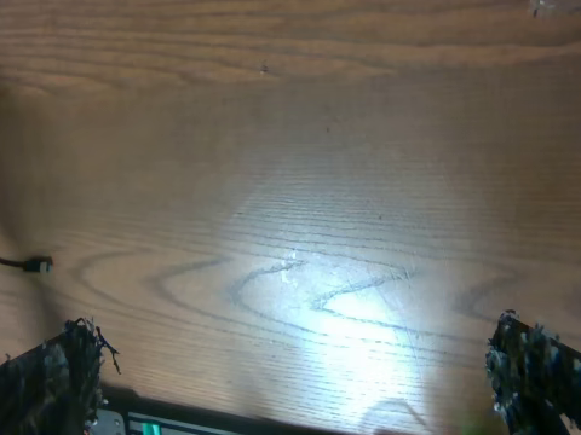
**Please determine how far apart the surface at (x=308, y=306) and the surface at (x=459, y=146) are. Roughly is fine.**
0.21 meters

**dist the surface at (x=433, y=180) to the surface at (x=237, y=390)? Roughly is fine.**
0.32 meters

**From this vantage point, how far off is the surface at (x=433, y=180)? Roughly is fine.**
0.35 meters

**Need depth of the surface at (x=131, y=235) from the camera. Roughly is fine.**
0.45 meters

**Estimate the distance between the camera and the surface at (x=125, y=295). Roughly is fine.**
0.47 meters

